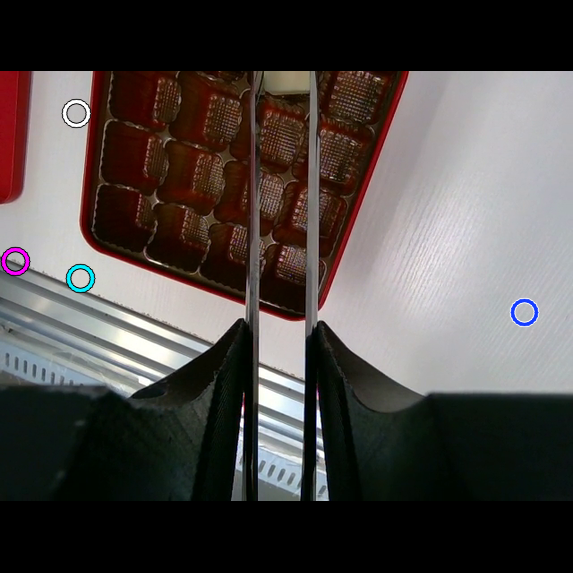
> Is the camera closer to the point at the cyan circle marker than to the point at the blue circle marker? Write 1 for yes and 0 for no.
0
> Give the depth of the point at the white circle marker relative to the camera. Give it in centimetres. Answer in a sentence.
The depth is 28.3 cm.
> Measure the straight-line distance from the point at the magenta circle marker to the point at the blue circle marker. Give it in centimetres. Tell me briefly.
Approximately 45.8 cm.
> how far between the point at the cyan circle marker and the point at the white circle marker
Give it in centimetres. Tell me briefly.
Estimated: 14.4 cm.
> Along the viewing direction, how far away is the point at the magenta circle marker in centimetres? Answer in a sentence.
It's roughly 33.8 cm from the lens.
